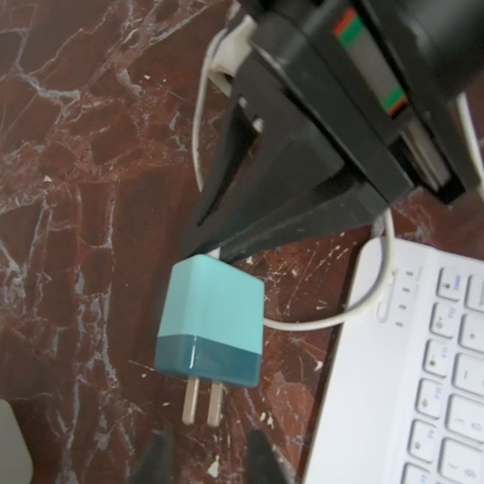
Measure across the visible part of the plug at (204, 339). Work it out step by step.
Physical size ≈ 4.3 cm
Opposite edges: (157, 334), (262, 347)
Size in the image = √((262 − 157)² + (347 − 334)²) = 106 px
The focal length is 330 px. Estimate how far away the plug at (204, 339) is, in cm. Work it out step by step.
Depth = focal length × physical size / size in the image = 330 × 4.3 / 106 = 13.4 cm
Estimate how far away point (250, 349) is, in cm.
13.3
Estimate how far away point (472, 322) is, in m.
0.146
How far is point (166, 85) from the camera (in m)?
0.238
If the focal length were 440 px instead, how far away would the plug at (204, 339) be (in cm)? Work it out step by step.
Depth = focal length × physical size / size in the image = 440 × 4.3 / 106 = 17.8 cm
